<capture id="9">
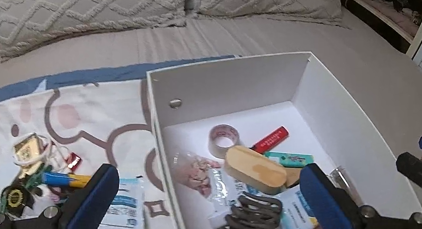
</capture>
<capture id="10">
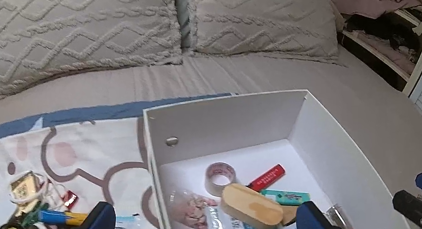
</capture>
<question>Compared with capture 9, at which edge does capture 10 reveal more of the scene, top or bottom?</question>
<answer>top</answer>
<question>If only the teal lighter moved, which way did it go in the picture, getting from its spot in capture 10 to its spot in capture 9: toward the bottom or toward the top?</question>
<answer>toward the top</answer>
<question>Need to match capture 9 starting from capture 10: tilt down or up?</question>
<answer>down</answer>
